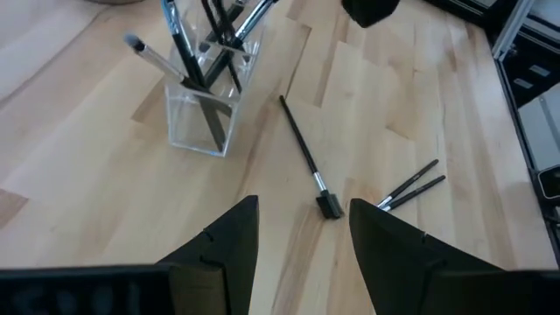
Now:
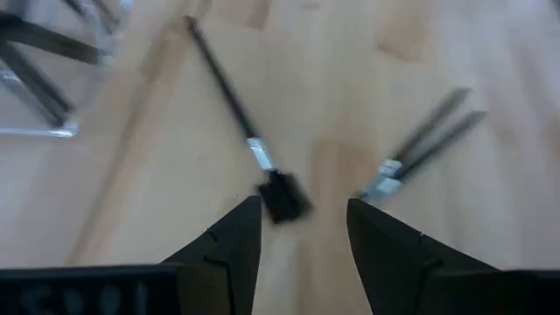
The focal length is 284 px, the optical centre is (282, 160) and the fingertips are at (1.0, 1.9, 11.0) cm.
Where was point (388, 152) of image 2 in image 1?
[387, 191]
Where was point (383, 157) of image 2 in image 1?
[384, 194]
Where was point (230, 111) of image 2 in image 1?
[303, 154]
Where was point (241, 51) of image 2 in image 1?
[308, 119]
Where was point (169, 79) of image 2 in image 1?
[270, 131]
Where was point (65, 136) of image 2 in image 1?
[220, 156]
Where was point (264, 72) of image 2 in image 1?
[321, 134]
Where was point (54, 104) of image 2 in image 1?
[219, 137]
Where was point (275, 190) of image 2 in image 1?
[325, 200]
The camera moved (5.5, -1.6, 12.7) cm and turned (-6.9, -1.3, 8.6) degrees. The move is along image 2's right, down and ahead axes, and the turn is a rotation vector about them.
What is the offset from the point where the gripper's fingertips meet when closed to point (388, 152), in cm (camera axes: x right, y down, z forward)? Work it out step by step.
Match in image 1: (387, 191)
Lens distortion: small, but the parallax is too slight for a reliable depth
Depth by eye ≈ 18.2 cm
Right of the camera = (x - centre x) · depth / focal length = (388 - 282) · 18.2 / 284 = 6.8 cm
Down from the camera = (y - centre y) · depth / focal length = (152 - 160) · 18.2 / 284 = -0.5 cm
Offset = (right, down, depth) - fingertips = (6.8, -0.5, 18.2) - (1.0, 1.9, 11.0) = (5.8, -2.4, 7.2) cm
Is that point where the fingertips would close? no
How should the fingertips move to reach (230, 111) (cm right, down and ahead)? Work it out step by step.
Match in image 1: (303, 154)
Lens distortion: small
Without the rotation = (303, 154) rotated by (6.9, 1.3, -8.6) degrees = (306, 116)
Disparity in x = 306 - 230 = 76 px
Pixels from centre = 306 - 282 = 24 px
Depth = (focal length · move right - pixels from centre · move ahead) / disparity = (284 · 5.5 - 24 · 12.7) / 76 = (1562 - 304.8) / 76 = 1257.2 / 76 = 16.5 cm
Right of the camera = (x - centre x) · depth / focal length = (230 - 282) · 16.5 / 284 = -3.0 cm
Down from the camera = (y - centre y) · depth / focal length = (111 - 160) · 16.5 / 284 = -2.8 cm
Offset = (right, down, depth) - fingertips = (-3.0, -2.8, 16.5) - (1.0, 1.9, 11.0) = (-4.0, -4.7, 5.5) cm
Is that point where the fingertips would close? no
